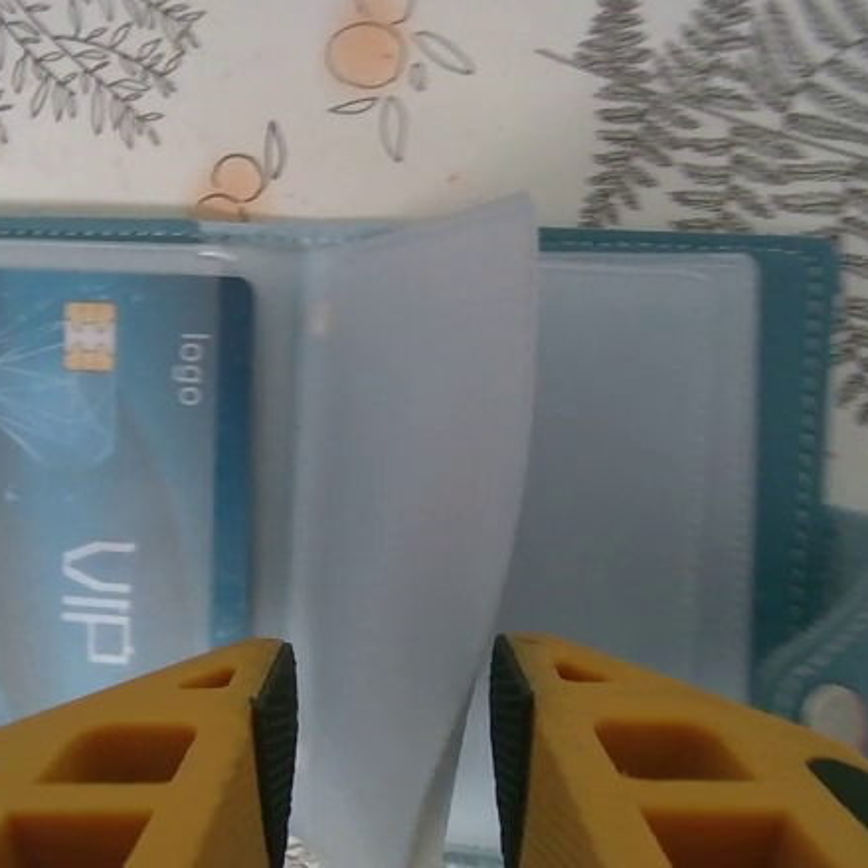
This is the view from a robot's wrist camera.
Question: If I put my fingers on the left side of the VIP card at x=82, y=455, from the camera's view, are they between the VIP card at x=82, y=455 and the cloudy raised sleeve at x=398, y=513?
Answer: no

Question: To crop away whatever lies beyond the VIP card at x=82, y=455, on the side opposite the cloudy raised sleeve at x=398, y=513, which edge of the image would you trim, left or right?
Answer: left

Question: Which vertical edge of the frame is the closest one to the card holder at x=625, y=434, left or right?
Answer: right

